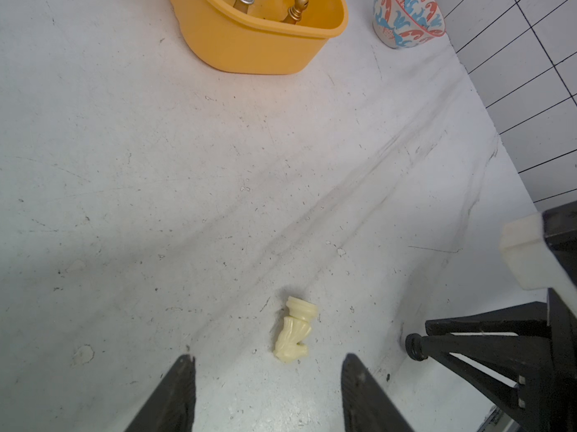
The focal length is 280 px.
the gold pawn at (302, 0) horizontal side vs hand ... right
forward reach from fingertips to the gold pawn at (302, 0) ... 26.2 centimeters
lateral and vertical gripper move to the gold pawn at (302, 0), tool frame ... right by 3.9 centimeters, then up by 13.5 centimeters
